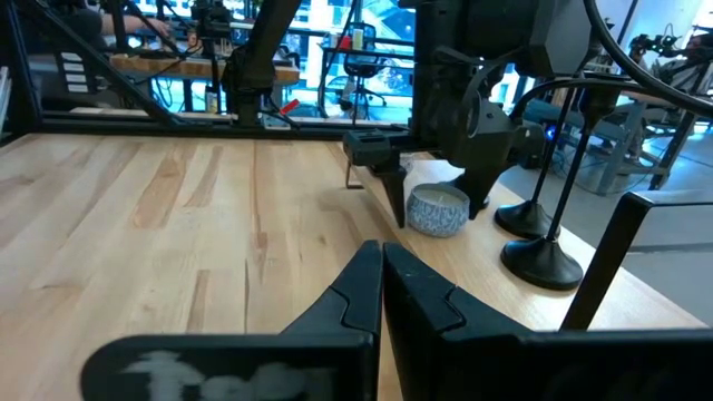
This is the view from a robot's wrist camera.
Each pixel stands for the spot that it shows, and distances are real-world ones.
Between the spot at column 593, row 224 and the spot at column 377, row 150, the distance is 106.4 in.
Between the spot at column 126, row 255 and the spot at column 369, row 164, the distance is 10.1 in.
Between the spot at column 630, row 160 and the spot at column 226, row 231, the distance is 149.3 in.
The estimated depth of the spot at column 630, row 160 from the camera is 124.8 in.
